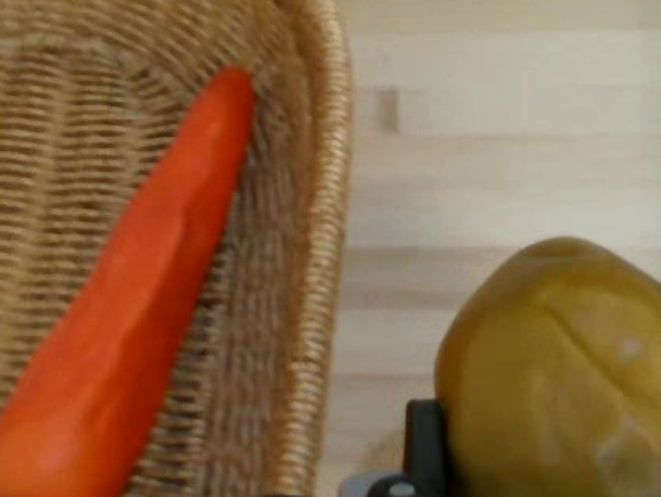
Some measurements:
- Is distance camera to the point at (454, 465) smaller than 80 mm?
- no
- Is distance camera to the point at (273, 263) smaller than 160 mm?
- no
- Is distance camera to the point at (203, 101) smaller than 200 mm?
- no
- Is distance camera to the point at (515, 188) smaller than 170 mm?
- no
